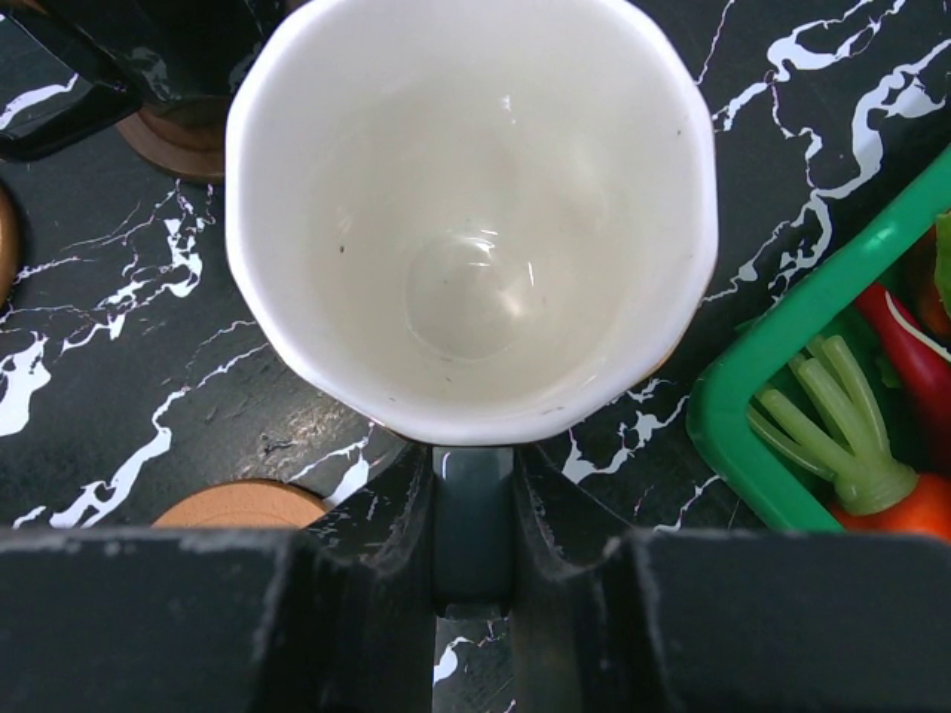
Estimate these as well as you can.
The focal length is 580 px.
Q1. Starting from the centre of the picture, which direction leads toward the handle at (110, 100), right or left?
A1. Left

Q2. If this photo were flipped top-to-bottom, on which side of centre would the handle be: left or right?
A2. Left

